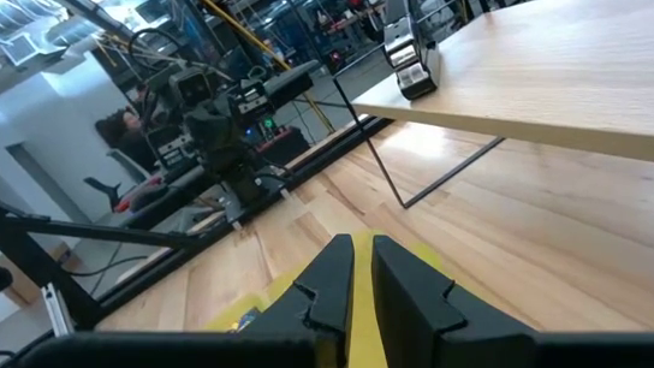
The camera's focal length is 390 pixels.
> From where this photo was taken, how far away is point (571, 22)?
276 mm
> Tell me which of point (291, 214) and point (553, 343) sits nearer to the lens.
Point (553, 343)
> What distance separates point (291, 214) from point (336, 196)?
85 mm
